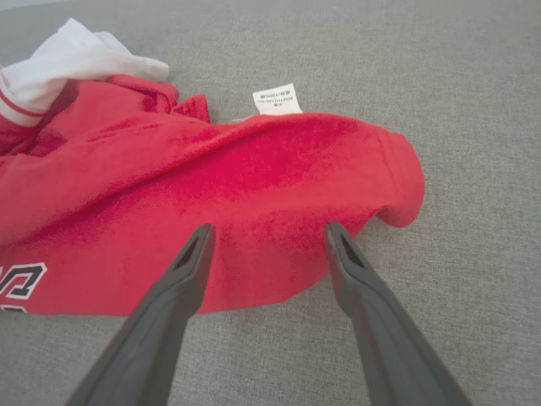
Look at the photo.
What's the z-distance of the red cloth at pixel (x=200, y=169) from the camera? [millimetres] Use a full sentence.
In this image, the depth of the red cloth at pixel (x=200, y=169) is roughly 156 millimetres.
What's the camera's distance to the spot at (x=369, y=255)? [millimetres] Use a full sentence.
From where the picture was taken, the spot at (x=369, y=255) is about 151 millimetres away.
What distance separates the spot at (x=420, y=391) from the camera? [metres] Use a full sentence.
From the lens, the spot at (x=420, y=391) is about 0.050 metres away.
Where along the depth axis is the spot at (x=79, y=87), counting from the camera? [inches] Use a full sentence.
From where the picture was taken, the spot at (x=79, y=87) is about 7.5 inches away.
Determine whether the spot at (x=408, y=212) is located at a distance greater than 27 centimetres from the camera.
no
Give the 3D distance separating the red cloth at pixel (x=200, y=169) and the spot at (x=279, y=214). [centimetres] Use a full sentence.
The segment joining the red cloth at pixel (x=200, y=169) and the spot at (x=279, y=214) has a length of 5.4 centimetres.
